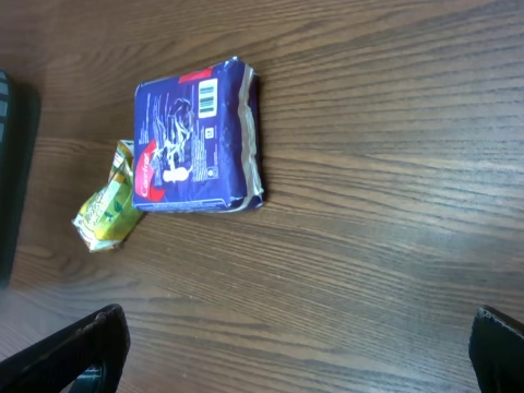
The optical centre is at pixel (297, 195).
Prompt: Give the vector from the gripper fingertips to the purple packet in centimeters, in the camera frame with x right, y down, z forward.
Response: -8.6, -10.8, 21.1

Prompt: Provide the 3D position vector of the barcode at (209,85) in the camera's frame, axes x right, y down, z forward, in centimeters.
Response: -7.5, -9.4, 30.3

